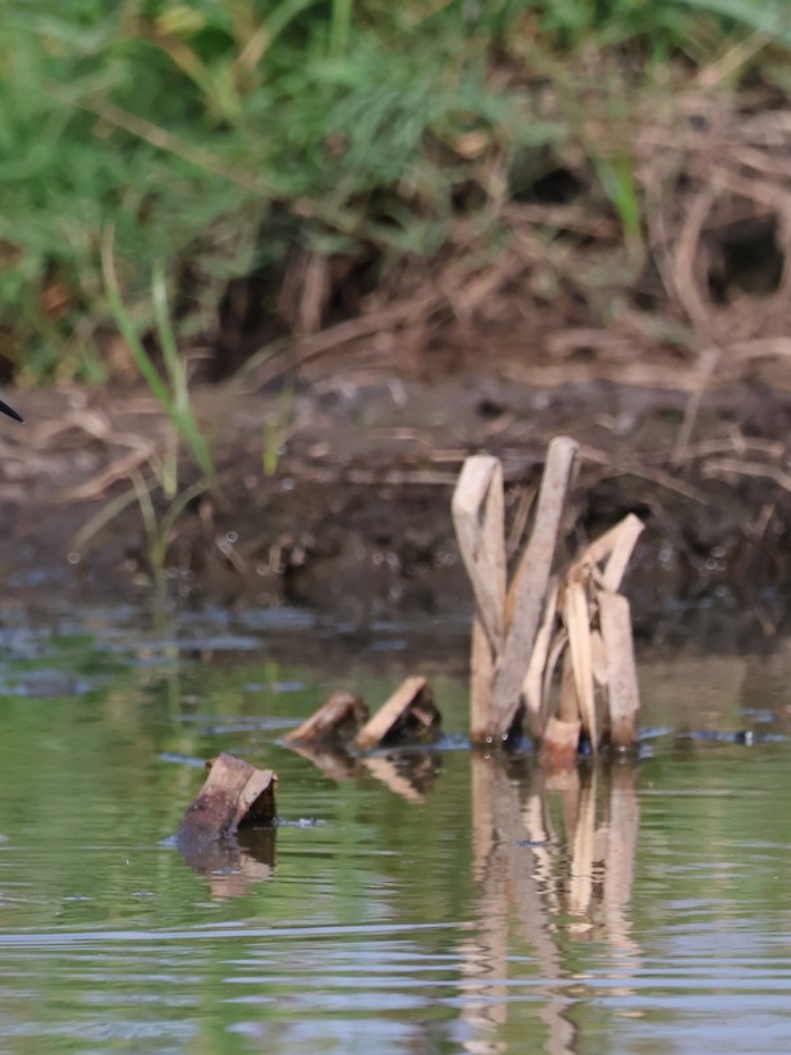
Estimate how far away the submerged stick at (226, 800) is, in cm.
1046.1
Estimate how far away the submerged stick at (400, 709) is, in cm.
1233.6
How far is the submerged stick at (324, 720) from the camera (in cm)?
1238.3
